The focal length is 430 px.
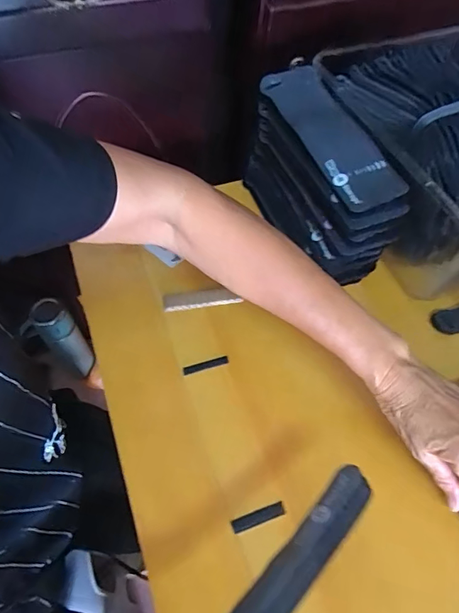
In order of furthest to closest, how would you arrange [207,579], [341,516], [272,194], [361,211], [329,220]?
[272,194] → [329,220] → [361,211] → [207,579] → [341,516]

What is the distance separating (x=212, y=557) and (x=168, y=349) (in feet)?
0.638

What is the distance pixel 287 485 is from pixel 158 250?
0.950ft

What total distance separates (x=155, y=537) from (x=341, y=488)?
163mm

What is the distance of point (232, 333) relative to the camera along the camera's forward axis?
1.489 ft

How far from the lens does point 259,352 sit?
0.441 m

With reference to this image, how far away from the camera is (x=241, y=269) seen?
0.330m

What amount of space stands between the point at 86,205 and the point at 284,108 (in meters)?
0.287

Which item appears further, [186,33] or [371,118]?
[186,33]

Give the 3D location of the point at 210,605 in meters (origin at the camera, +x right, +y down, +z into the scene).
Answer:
(-0.014, 0.222, 0.322)

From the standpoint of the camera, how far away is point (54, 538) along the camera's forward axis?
1.223 ft

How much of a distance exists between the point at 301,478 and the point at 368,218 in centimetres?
24.2

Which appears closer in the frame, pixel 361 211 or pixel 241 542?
pixel 241 542

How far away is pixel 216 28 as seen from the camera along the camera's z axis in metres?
0.586

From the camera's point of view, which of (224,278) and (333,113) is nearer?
(224,278)

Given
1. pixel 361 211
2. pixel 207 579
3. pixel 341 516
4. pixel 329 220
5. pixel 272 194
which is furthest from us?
pixel 272 194

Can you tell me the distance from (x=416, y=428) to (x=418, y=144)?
266 millimetres

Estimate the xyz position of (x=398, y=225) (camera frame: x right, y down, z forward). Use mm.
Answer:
(169, -81, 432)

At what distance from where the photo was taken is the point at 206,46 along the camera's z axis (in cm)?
61.0

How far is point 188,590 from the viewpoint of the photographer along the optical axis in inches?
12.90

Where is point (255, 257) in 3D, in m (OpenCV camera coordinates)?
(0.020, -0.038, 0.329)

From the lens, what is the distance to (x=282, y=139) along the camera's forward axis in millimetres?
469

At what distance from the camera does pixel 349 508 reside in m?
0.277
